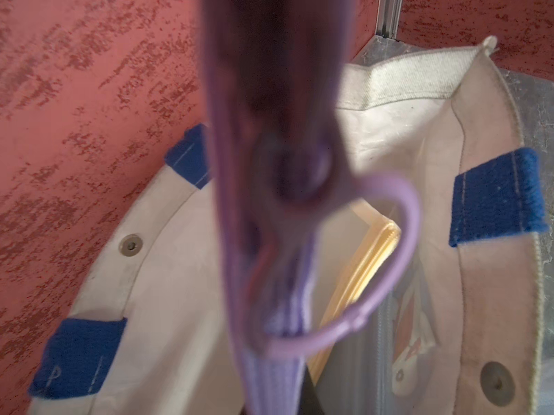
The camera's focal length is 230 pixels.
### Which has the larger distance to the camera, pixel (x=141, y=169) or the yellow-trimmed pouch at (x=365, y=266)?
pixel (x=141, y=169)

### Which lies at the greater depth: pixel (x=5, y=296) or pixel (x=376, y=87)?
pixel (x=5, y=296)

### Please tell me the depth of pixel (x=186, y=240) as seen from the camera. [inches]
roughly 7.9 inches

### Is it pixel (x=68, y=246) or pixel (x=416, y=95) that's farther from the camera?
pixel (x=68, y=246)

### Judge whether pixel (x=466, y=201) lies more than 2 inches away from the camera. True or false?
true

